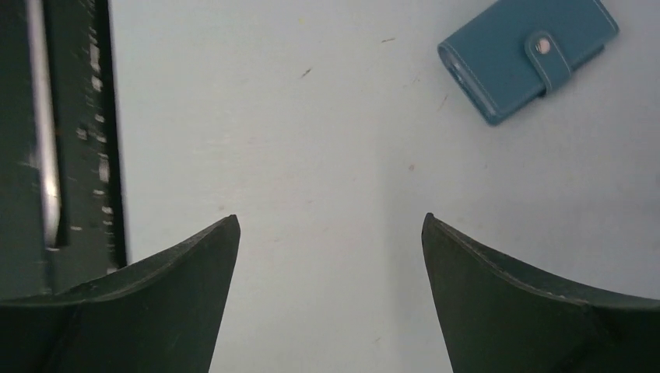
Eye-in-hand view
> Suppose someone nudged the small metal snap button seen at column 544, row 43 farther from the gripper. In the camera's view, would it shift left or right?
Right.
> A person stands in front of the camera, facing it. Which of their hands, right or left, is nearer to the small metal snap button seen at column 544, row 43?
Left.
